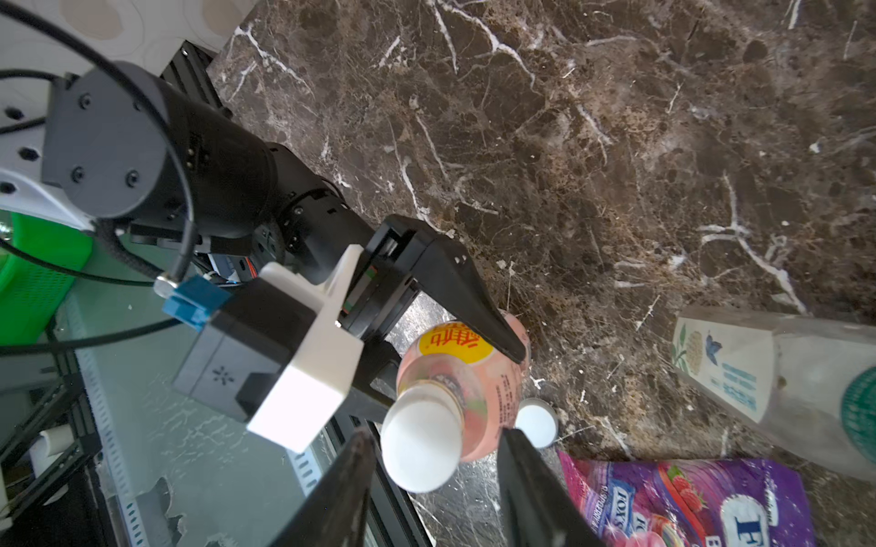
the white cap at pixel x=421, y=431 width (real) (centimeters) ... 3.0
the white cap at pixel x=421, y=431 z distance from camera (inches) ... 4.3
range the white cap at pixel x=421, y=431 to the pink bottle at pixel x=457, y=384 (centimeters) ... 3.0
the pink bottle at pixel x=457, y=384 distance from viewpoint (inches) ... 5.3
